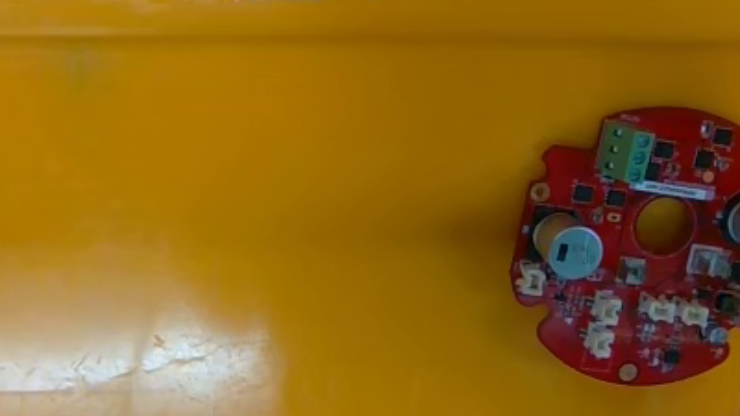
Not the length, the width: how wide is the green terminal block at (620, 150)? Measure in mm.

Approximately 14mm

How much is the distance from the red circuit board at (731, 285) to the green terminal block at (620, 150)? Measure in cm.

Approximately 6.3cm

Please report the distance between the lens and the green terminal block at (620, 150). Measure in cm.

Approximately 21.6cm

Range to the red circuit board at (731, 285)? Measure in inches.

Approximately 9.1in

